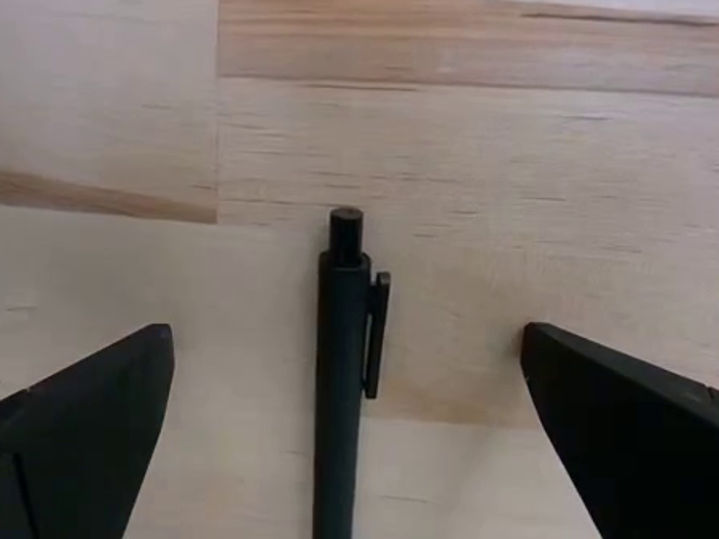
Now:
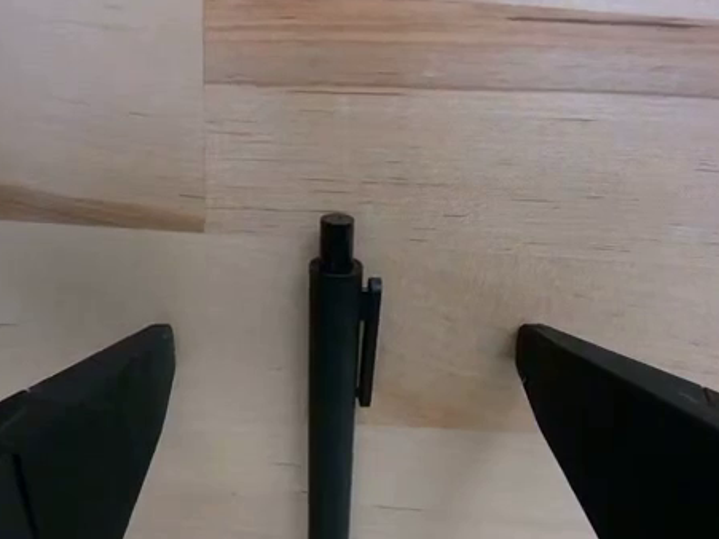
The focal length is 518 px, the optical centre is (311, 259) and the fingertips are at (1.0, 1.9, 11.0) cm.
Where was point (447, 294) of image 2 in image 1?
[455, 290]
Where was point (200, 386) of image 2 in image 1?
[209, 375]
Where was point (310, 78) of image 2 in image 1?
[323, 73]
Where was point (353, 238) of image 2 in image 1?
[362, 232]
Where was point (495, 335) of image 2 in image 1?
[502, 332]
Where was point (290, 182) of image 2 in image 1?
[301, 175]
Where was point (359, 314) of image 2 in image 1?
[367, 308]
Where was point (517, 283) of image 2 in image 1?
[526, 281]
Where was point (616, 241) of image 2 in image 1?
[627, 241]
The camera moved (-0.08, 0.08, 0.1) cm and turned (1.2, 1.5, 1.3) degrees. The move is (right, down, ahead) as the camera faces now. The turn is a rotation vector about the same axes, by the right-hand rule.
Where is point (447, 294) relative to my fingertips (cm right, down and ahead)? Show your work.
Match in image 1: (455, 290)
Lens distortion: small
With the camera's turn undone = (455, 290) rotated by (-1.2, -1.5, -1.3) degrees = (441, 298)
Parallax in x = 441 - 447 = -6 px, too small to triangulate
Depth: about 10.7 cm
Right of the camera = (x - centre x) * depth / focal length = (447 - 311) * 10.7 / 518 = 2.8 cm
Down from the camera = (y - centre y) * depth / focal length = (294 - 259) * 10.7 / 518 = 0.7 cm
Offset = (right, down, depth) - fingertips = (2.8, 0.7, 10.7) - (1.0, 1.9, 11.0) = (1.8, -1.2, -0.3) cm
Would closing now pinch that exact spot? maybe
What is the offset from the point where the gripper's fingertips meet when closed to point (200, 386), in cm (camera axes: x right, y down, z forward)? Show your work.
Match in image 1: (209, 375)
Lens distortion: small
With the camera's turn undone = (209, 375) rotated by (-1.2, -1.5, -1.3) degrees = (197, 390)
Parallax in y = 390 - 386 = 4 px, too small to triangulate
Depth: about 11.8 cm
Right of the camera = (x - centre x) * depth / focal length = (200 - 311) * 11.8 / 518 = -2.5 cm
Down from the camera = (y - centre y) * depth / focal length = (386 - 259) * 11.8 / 518 = 2.9 cm
Offset = (right, down, depth) - fingertips = (-2.5, 2.9, 11.8) - (1.0, 1.9, 11.0) = (-3.5, 1.0, 0.8) cm
Would closing now pinch that exact spot? maybe
